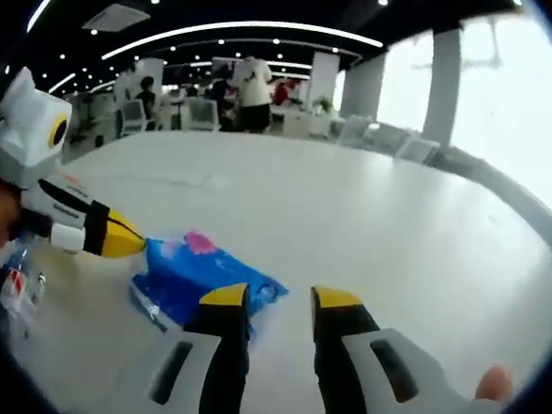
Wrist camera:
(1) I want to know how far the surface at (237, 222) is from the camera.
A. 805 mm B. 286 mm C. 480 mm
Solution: B.
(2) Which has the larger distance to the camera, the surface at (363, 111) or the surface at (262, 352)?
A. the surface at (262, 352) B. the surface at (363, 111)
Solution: B.
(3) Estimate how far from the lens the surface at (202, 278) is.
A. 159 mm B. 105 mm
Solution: A.
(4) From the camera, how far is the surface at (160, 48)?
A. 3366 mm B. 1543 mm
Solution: A.
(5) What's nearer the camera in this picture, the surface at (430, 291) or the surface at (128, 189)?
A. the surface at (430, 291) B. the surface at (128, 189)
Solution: A.
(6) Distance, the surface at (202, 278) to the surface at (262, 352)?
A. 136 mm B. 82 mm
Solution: B.
